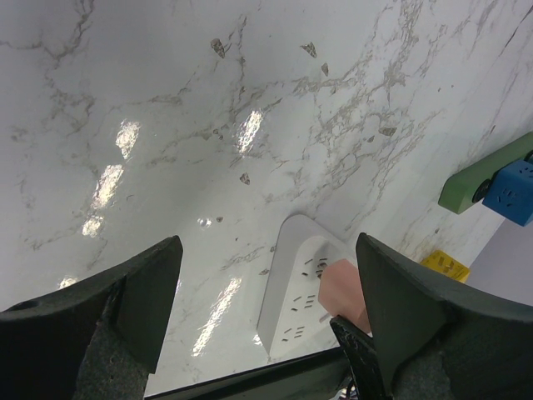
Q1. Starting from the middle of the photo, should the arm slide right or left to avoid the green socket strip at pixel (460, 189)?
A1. Left

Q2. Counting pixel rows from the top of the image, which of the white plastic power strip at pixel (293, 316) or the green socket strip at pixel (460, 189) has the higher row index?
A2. The white plastic power strip

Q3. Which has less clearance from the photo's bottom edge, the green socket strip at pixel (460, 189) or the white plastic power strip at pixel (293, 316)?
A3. The white plastic power strip

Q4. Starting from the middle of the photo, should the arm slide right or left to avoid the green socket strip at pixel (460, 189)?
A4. Left

